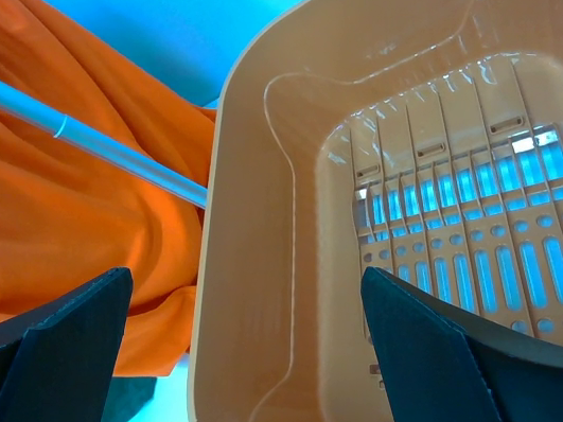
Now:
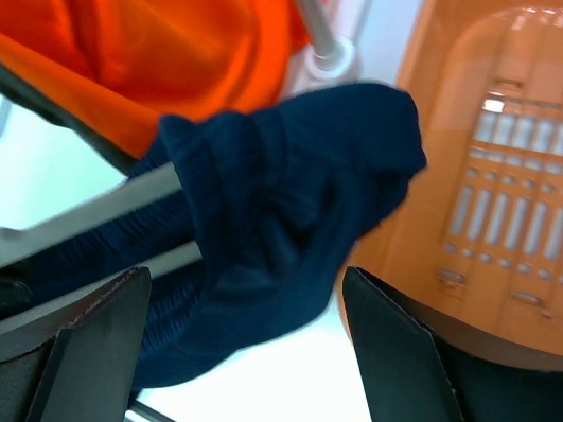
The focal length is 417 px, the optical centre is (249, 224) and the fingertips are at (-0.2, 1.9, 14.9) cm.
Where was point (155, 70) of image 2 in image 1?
[25, 285]
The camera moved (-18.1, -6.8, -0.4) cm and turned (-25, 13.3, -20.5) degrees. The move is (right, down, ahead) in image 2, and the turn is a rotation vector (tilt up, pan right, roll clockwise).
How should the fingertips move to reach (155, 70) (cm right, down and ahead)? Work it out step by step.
Match in image 1: (25, 285)
Lens distortion: small
Corrected for the turn = (25, 285) rotated by (25, -13.3, 20.5) degrees = (-120, -34)
Shift in x = -120 − 155 = -275 px
Pixels from centre = -120 − 249 = -369 px
Depth = (focal length × move right − pixels from centre × move ahead) / shift = (417 × (-18.1) − (-369) × (-0.4)) / (-275) = (-7547.7 − 147.6) / (-275) = -7695.3 / (-275) = 28.0 cm
Right of the camera = (x − centre x) × depth / focal length = (155 − 249) × 28.0 / 417 = -6.3 cm
Down from the camera = (y − centre y) × depth / focal length = (70 − 224) × 28.0 / 417 = -10.3 cm
From the fingertips = (right, down, depth) − fingertips = (-6.3, -10.3, 28.0) − (-0.2, 1.9, 14.9) = (-6.1, -12.2, 13.1) cm
Would the fingertips close on that exact spot? no
